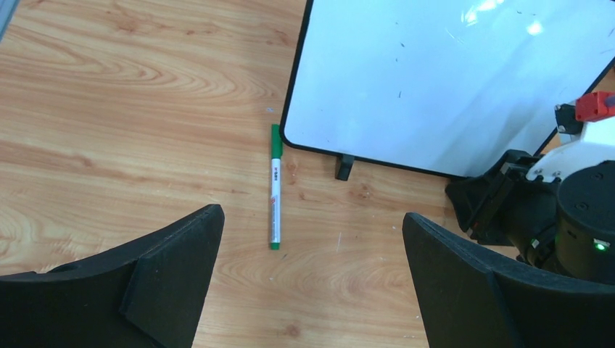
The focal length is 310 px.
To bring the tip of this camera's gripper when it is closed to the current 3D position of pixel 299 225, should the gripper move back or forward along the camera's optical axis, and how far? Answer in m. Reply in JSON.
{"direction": "forward", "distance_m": 0.199}

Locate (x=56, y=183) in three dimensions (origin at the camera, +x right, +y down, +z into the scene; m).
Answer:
(-0.252, 0.006, 0.304)

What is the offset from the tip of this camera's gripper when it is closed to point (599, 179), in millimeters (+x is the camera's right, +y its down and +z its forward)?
(180, -17, 44)

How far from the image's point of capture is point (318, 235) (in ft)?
1.150

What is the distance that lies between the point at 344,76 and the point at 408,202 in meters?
0.179

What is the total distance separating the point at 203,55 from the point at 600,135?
0.397m

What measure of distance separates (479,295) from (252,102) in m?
0.337

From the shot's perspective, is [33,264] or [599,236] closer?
[599,236]

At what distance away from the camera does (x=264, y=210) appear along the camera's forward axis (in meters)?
0.344

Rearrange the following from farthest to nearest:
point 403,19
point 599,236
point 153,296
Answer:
point 403,19 > point 599,236 > point 153,296

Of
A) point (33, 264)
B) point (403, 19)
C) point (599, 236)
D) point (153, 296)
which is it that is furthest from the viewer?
point (33, 264)

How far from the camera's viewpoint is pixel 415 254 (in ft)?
0.418

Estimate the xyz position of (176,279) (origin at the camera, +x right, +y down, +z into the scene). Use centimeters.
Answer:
(-4.4, 3.3, 10.0)

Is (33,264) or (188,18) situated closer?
(33,264)

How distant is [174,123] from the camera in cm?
34.5

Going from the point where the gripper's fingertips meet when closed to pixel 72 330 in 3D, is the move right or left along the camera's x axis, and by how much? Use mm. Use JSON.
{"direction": "left", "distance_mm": 45}

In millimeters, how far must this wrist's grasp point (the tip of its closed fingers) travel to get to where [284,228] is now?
201

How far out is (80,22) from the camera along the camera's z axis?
0.350 metres

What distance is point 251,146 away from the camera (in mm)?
359

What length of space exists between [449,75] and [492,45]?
0.138 ft

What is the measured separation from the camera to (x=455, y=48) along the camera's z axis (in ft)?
0.922

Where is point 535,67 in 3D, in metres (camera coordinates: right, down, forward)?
(0.211, -0.104, 0.293)

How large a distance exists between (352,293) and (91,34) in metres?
0.413

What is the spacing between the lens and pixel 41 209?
0.296 metres

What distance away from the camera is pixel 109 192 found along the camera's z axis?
1.027 ft

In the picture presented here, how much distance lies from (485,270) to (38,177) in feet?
1.260

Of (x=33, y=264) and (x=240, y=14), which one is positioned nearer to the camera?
(x=33, y=264)
